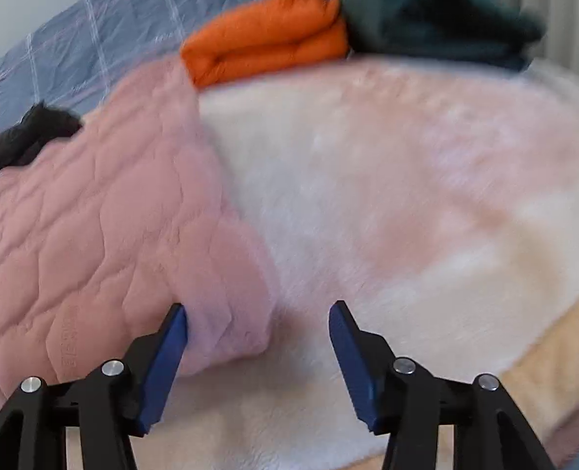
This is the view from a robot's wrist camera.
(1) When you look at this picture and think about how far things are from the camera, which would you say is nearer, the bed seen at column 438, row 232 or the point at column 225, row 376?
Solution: Looks like the point at column 225, row 376.
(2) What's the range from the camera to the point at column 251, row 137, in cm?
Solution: That's 23.7 centimetres.
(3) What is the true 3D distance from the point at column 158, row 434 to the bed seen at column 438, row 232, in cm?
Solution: They're about 16.9 centimetres apart.
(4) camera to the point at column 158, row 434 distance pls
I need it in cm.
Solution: Roughly 10.5 centimetres from the viewpoint.
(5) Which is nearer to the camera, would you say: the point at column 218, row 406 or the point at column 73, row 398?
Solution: That's the point at column 73, row 398.
